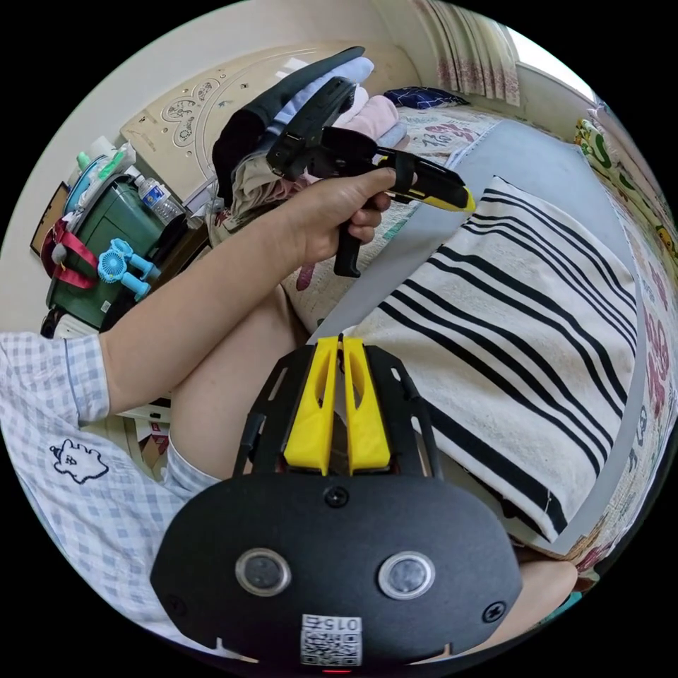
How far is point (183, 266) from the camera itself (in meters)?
0.725

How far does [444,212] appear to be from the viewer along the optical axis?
0.385 metres

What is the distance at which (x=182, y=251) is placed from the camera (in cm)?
68.9

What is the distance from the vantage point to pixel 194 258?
74.2cm

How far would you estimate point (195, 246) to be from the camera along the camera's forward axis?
0.720 metres

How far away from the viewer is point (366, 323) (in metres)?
0.325

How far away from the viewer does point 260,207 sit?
61.5 centimetres
